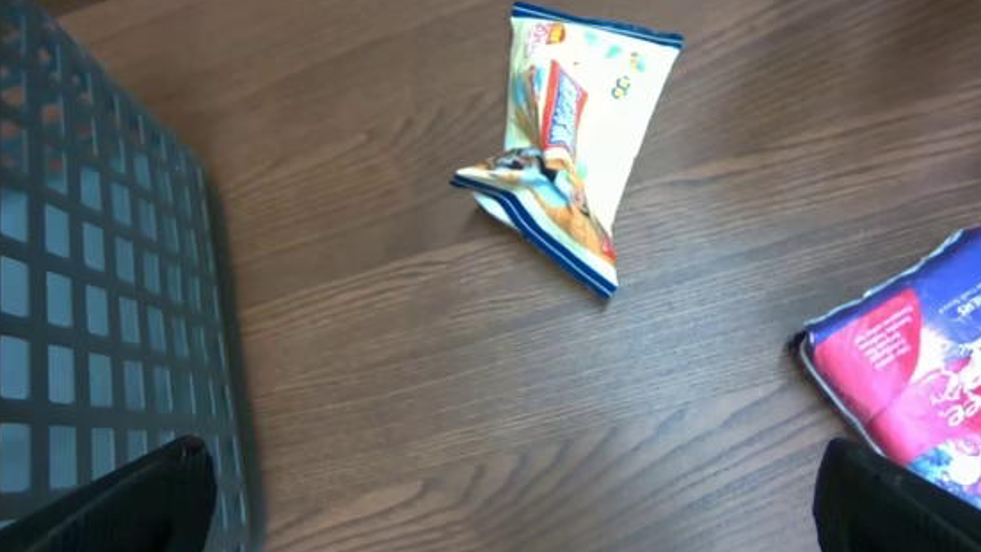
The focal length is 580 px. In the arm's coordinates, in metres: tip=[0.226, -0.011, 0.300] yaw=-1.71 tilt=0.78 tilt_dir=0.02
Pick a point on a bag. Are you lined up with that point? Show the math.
Bag: at (569, 141)
Where the gripper would land, going straight down: (573, 456)
Offset right in the picture ≈ 0.005 m
Offset up in the picture ≈ 0.207 m
Picture right, in the arm's axes = (cos(yaw), sin(yaw)) = (cos(-1.71), sin(-1.71)) = (-0.139, -0.990)
Picture up, in the arm's axes = (-sin(yaw), cos(yaw)) = (0.990, -0.139)
Move = offset right × picture right + offset up × picture up = 0.005 × (-0.139, -0.990) + 0.207 × (0.990, -0.139) = (0.204, -0.034) m
Target = tip + move = (0.226, -0.011) + (0.204, -0.034) = (0.430, -0.045) m
Distance to move = √(0.204² + (-0.034)²) = 0.207 m
Lined up (within 0.02 m)? 0.207 ≥ 0.02, so no
